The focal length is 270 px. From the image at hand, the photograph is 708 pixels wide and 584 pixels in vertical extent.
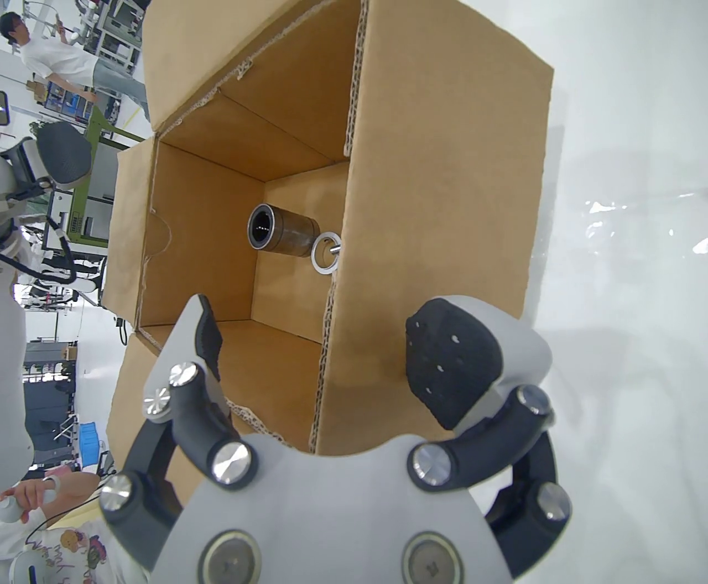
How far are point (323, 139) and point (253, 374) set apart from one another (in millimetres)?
236

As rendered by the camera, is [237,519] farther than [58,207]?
No

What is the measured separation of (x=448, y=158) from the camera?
11.6cm

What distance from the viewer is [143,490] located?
0.060 metres

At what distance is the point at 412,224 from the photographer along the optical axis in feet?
0.366

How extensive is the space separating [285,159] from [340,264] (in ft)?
0.892

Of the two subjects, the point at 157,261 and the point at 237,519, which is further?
the point at 157,261

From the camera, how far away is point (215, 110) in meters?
0.234

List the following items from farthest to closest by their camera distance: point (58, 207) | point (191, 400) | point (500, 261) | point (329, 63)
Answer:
point (58, 207), point (329, 63), point (500, 261), point (191, 400)

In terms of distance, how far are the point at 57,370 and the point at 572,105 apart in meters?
6.311

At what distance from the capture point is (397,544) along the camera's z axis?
0.155 feet

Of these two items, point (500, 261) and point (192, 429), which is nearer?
point (192, 429)

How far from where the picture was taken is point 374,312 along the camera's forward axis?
0.111 m

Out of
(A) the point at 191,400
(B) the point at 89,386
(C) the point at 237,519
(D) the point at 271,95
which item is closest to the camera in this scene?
(C) the point at 237,519

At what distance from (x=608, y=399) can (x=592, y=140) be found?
0.178 metres

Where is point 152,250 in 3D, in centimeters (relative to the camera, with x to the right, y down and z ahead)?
(-22.7, -3.8, 31.0)

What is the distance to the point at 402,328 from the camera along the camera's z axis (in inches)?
4.58

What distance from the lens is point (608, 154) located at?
0.536 ft

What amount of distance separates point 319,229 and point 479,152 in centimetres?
22.7

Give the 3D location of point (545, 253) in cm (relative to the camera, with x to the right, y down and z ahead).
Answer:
(15.0, -2.1, 18.8)

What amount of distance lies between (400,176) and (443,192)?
0.024 metres

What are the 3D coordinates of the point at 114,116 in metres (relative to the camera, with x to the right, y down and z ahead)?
(-4.359, -3.174, 4.736)

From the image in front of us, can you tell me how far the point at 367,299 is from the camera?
109 mm
